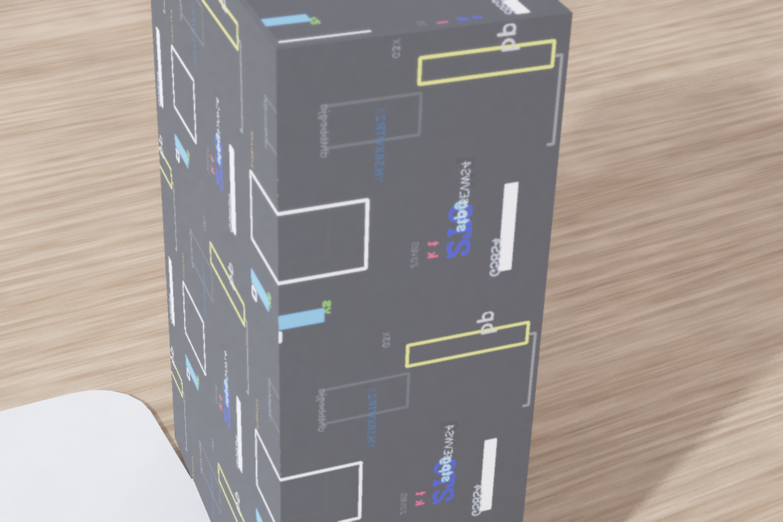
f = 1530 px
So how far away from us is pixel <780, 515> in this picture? About 0.404 metres.
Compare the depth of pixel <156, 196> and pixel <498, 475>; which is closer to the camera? Pixel <498, 475>.
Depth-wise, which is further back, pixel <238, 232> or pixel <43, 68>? Pixel <43, 68>.
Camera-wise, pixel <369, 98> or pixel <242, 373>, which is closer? Pixel <369, 98>.
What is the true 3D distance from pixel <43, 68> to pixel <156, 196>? About 0.121 metres.
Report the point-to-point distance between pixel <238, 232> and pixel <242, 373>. About 0.034 metres.
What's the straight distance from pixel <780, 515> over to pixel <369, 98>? About 0.195 metres.
